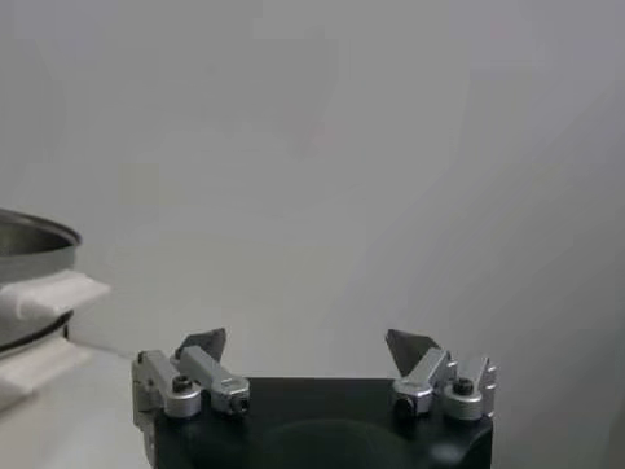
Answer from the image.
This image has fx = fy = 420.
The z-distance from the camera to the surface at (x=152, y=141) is 635 mm.
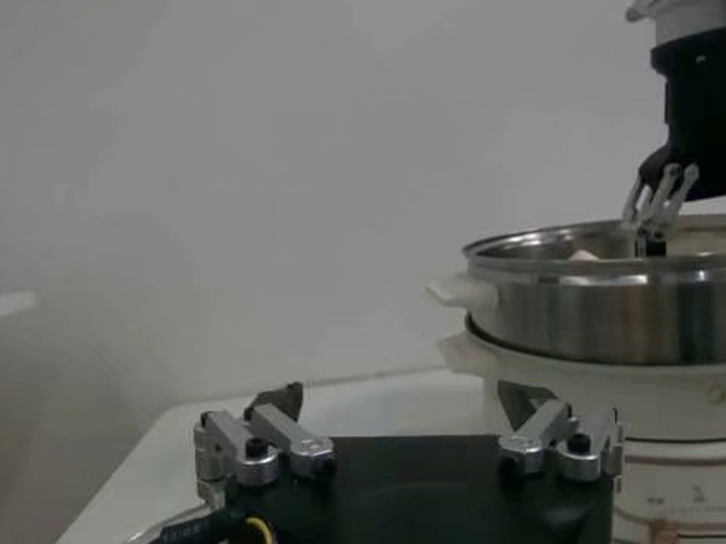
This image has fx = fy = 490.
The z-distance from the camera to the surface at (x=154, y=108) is 686 mm.
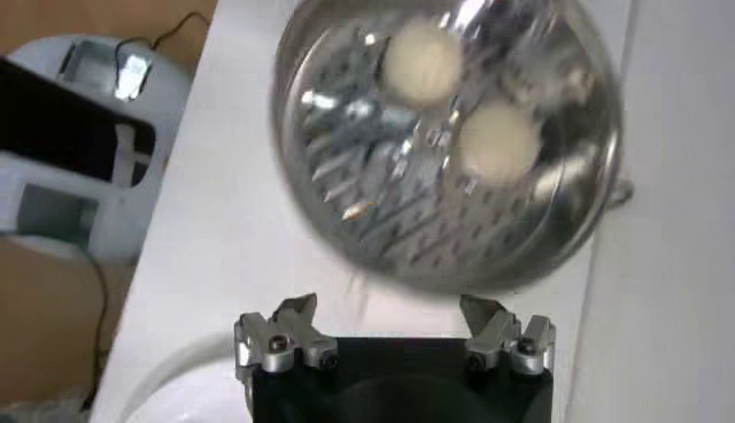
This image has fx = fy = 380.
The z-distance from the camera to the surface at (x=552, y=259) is 303 mm.
